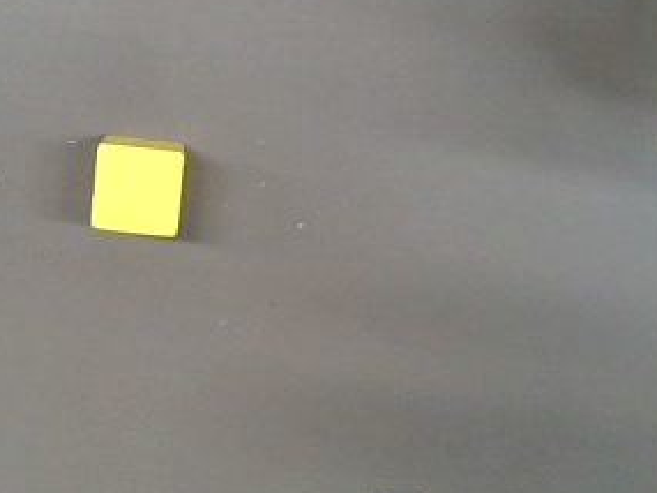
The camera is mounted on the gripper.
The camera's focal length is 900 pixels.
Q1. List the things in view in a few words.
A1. yellow block, grey surface

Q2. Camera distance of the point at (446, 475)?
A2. Around 62.1 centimeters.

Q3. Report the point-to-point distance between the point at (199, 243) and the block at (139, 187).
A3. About 7.5 centimeters, straight-line.

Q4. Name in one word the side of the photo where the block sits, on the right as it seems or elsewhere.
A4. Left

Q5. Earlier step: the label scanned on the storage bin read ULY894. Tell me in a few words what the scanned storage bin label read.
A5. ULY894

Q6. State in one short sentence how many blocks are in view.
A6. There is one block.

